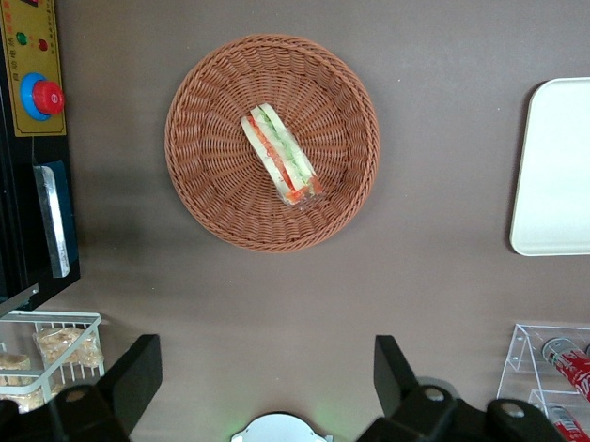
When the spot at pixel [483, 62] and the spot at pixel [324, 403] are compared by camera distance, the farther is the spot at pixel [324, 403].
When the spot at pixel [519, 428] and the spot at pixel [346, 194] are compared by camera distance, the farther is the spot at pixel [346, 194].
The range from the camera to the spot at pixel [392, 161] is 549 millimetres.
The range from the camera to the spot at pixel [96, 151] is 559 millimetres.
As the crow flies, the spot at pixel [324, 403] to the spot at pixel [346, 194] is 416 millimetres.
